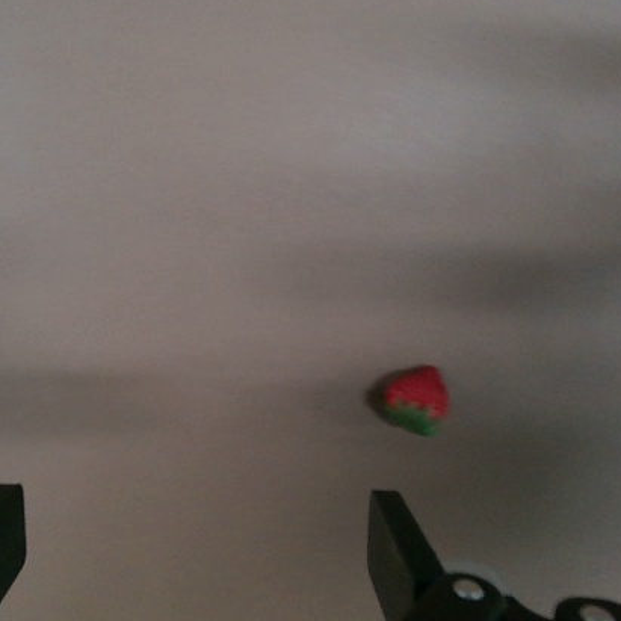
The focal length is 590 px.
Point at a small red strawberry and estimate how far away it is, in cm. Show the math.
Location: (408, 399)
Endpoints: (369, 400), (447, 400)
Span in pixels = 447 - 369 = 78 px
Real span ~ 4.1 cm
Distance = focal length * real span / span in pixels = 590 * 4.1 / 78 = 31.0 cm
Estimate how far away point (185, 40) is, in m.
0.279
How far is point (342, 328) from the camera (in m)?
0.312
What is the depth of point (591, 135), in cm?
30.7
